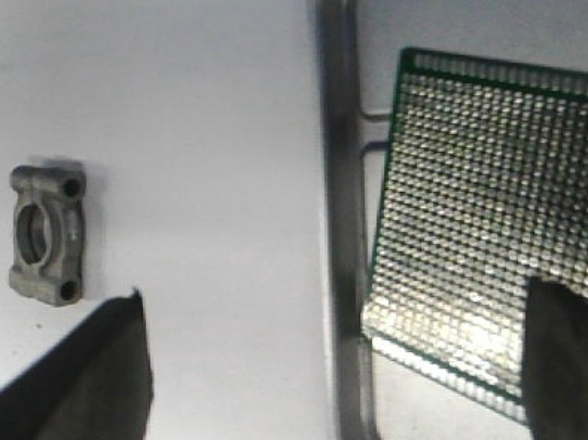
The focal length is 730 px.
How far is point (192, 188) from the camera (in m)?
0.246
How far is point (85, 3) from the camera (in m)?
0.283
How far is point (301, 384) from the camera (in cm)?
21.6
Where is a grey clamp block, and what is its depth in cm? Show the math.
Pixel: (48, 213)
Opposite edges: (45, 302), (48, 168)
Span in the image = sqrt((48 - 45)^2 + (302 - 168)^2) = 134 px
Actual span: about 5.2 cm
Depth = focal length * actual span / span in the image = 730 * 5.2 / 134 = 28.3 cm
